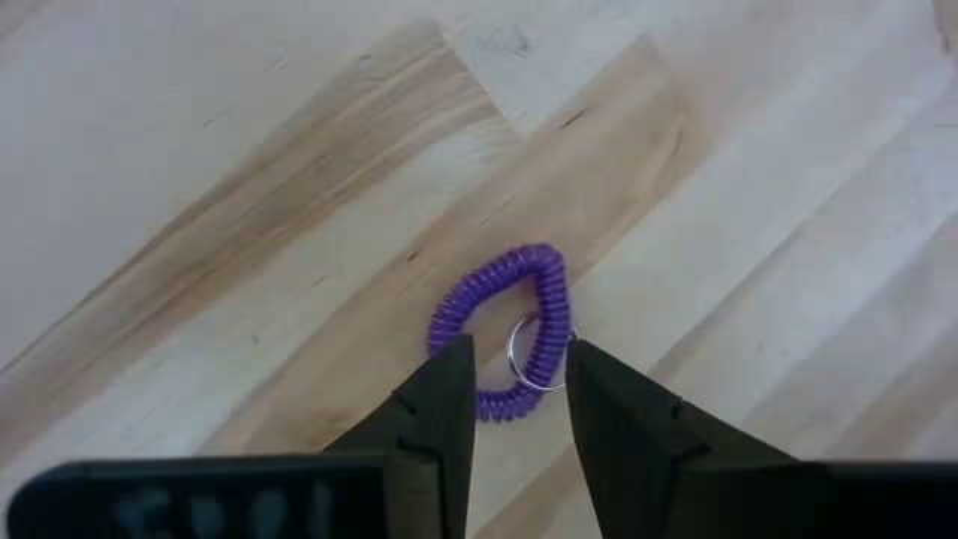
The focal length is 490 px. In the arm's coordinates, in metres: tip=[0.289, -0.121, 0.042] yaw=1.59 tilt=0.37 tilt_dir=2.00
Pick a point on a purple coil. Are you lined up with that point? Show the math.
Purple coil: pixel (530, 261)
Where the gripper would land: (478, 316)
Error right in the image ≈ 0.014 m
Error up in the image ≈ 0.016 m
Image right, in the arm's axes = (cos(yaw), sin(yaw)) = (cos(1.59), sin(1.59)) = (-0.019, 1.000)
Image up, in the arm's axes = (-sin(yaw), cos(yaw)) = (-1.000, -0.019)
Move = error right × image right + error up × image up = 0.014 × (-0.019, 1.000) + 0.016 × (-1.000, -0.019) = (-0.016, 0.014) m
Target = tip + move = (0.289, -0.121) + (-0.016, 0.014) = (0.273, -0.107) m
Length of the move = √((-0.016)² + 0.014²) = 0.021 m
Lined up (within 0.02 m)? 0.021 ≥ 0.02, so no
